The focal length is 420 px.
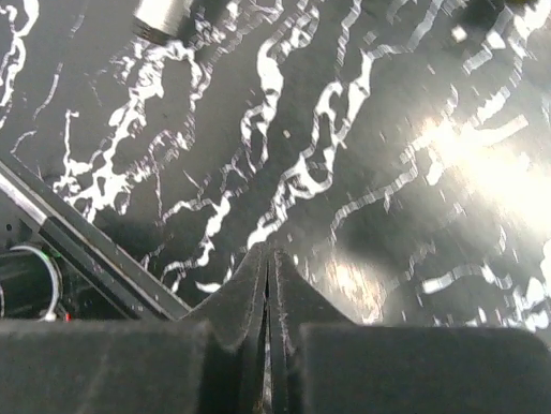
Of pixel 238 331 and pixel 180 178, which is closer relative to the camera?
pixel 238 331

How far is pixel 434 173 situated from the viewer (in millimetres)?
262

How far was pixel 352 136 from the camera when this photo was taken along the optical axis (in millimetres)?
275

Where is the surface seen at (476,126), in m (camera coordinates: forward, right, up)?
(0.254, 0.122, 0.049)

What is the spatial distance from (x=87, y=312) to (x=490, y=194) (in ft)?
1.011

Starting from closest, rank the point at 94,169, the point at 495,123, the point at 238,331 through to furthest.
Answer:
the point at 238,331 → the point at 495,123 → the point at 94,169

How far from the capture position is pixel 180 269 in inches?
12.45

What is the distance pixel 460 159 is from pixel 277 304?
207 millimetres

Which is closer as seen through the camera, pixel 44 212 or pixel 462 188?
pixel 462 188

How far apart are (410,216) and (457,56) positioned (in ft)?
0.335

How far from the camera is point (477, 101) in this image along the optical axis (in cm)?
25.3

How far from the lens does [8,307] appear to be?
291 mm

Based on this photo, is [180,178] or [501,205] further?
[180,178]

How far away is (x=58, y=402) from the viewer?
0.030 m

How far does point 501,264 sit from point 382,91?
12.9 cm

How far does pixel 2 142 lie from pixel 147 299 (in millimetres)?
191

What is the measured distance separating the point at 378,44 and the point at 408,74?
0.028 metres

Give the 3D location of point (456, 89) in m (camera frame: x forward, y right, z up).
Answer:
(0.256, 0.111, 0.072)

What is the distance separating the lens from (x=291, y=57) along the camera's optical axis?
0.284m

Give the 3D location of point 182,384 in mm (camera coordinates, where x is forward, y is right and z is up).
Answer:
(31, -7, -13)

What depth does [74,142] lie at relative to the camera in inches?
13.31

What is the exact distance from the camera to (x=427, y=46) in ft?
0.850

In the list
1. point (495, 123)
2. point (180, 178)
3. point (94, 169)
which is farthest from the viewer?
point (94, 169)
